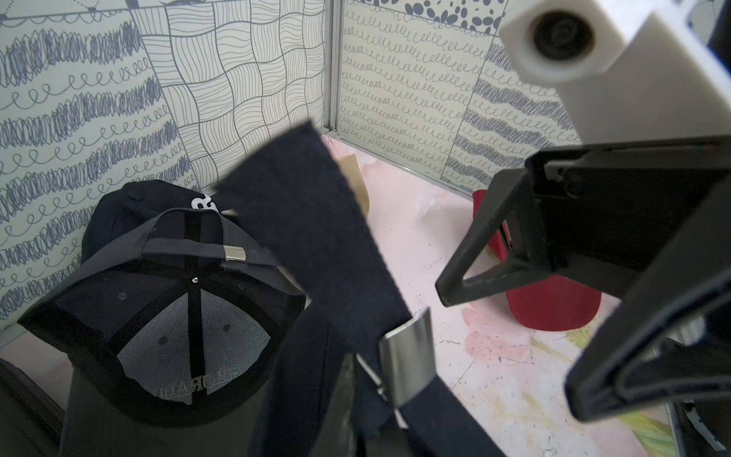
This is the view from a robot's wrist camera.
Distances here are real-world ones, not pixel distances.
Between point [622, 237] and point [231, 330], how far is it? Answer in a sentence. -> Point [622, 237] lies at a distance from point [231, 330] of about 37.1 centimeters.
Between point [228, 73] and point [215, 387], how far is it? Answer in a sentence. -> Point [228, 73] lies at a distance from point [215, 387] of about 43.3 centimeters.
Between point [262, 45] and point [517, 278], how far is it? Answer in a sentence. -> Point [262, 45] lies at a distance from point [517, 278] of about 52.9 centimeters.
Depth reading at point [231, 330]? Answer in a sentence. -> Point [231, 330] sits 32.4 centimeters from the camera.
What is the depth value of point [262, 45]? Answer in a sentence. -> Point [262, 45] appears at a camera distance of 46.4 centimeters.
